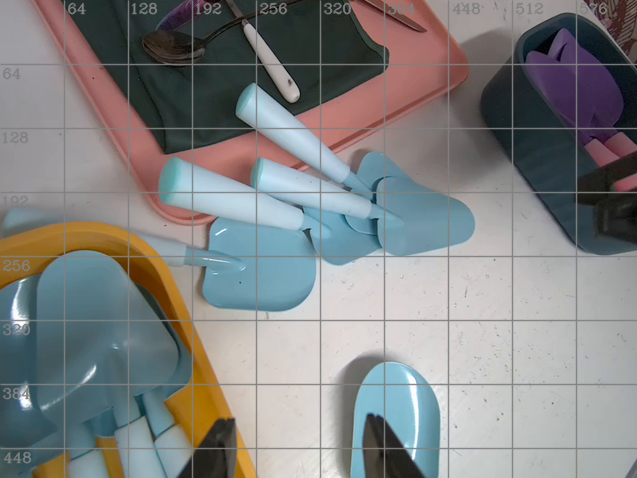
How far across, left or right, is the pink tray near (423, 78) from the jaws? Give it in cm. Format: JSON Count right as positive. {"right_cm": 13.9}
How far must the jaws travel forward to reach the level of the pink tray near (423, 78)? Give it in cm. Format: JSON {"estimate_cm": 33.3}
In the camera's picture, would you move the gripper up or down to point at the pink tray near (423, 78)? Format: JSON {"estimate": "up"}
